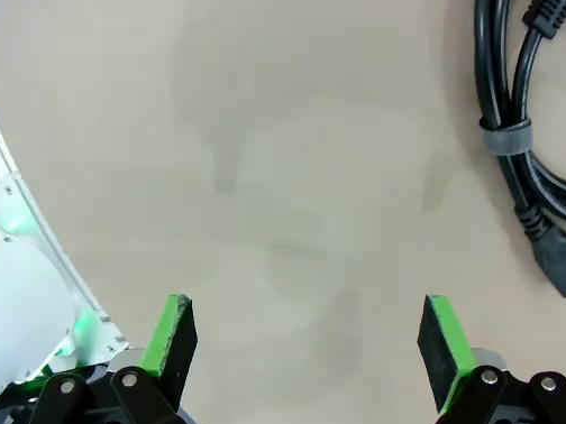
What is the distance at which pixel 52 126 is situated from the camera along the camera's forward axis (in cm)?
18.2

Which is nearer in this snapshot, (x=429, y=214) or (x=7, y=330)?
(x=429, y=214)

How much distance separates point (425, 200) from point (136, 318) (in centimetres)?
17.1

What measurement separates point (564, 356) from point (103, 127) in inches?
11.62

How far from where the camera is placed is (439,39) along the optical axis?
5.75 inches

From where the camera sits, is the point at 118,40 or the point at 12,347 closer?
the point at 118,40

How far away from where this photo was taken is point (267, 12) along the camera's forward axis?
5.95 inches

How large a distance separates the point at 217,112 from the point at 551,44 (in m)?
0.152

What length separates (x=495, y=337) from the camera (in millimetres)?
199

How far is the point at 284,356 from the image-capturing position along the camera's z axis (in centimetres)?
21.9

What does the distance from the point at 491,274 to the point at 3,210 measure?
455 mm

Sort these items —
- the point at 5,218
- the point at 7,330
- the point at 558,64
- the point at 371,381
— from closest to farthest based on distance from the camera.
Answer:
the point at 558,64, the point at 371,381, the point at 7,330, the point at 5,218

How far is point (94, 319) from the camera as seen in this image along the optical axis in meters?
0.414

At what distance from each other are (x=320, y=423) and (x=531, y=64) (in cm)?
23.7

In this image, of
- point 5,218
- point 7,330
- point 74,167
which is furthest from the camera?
point 5,218

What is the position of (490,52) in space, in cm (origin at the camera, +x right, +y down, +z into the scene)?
(7.9, -6.1, 13.3)

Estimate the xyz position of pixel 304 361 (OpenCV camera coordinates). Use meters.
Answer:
(0.012, 0.085, 0.219)

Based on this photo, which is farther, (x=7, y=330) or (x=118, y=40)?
(x=7, y=330)

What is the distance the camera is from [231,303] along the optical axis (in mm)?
209

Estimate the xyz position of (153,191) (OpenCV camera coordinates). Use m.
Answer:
(-0.063, -0.010, 0.189)

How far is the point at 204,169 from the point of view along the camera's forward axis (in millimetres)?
182

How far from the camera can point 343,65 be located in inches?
6.14

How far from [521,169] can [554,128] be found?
0.031 metres
